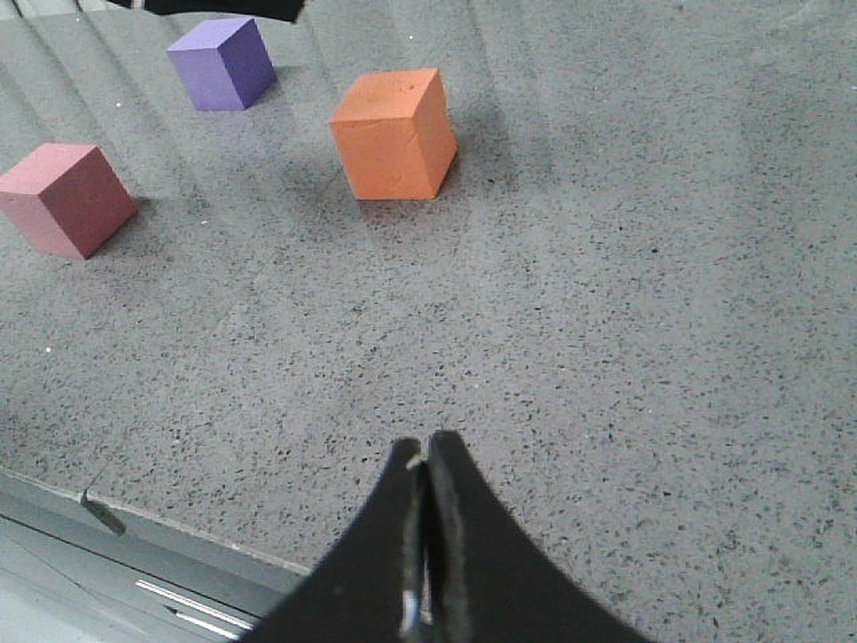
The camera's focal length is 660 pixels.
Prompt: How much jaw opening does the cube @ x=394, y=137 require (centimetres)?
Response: 8.0 centimetres

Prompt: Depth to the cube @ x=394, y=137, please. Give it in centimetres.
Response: 41.6 centimetres

